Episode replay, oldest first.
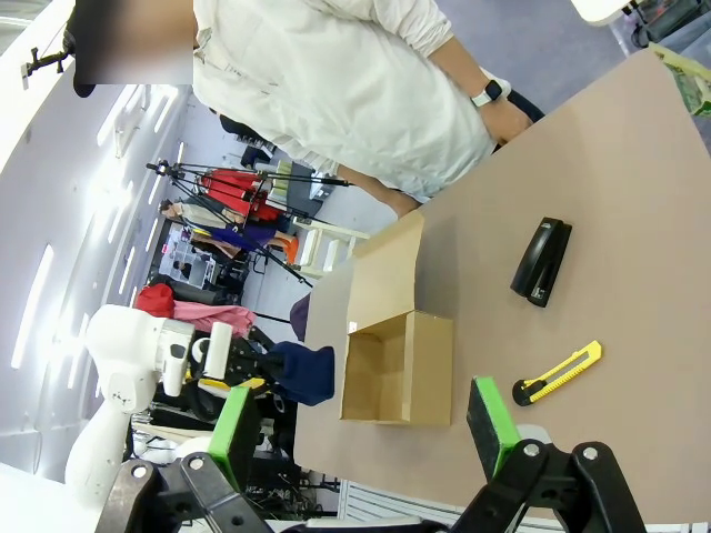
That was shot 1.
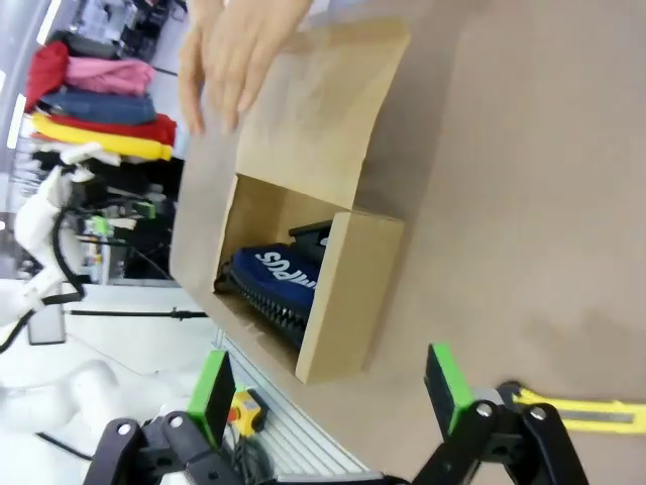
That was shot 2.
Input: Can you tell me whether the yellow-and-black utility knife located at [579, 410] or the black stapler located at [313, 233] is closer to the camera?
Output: The yellow-and-black utility knife.
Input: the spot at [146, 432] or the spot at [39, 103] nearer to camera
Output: The spot at [146, 432].
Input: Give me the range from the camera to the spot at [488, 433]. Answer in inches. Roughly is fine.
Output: 3 in.
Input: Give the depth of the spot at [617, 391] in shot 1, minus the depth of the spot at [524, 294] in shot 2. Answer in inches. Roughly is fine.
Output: 4 in.
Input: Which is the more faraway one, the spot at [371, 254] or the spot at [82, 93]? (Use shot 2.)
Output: The spot at [82, 93].
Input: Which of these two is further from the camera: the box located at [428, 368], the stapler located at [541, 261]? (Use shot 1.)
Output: The box.
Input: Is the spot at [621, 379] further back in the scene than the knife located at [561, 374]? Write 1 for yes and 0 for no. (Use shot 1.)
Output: 0
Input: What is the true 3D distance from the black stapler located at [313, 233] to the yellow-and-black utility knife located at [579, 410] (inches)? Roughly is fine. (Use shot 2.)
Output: 14 in.
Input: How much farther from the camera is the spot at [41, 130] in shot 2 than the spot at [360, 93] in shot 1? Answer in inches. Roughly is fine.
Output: 25 in.
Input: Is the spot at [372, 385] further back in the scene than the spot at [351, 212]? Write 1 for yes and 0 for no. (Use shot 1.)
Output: 0
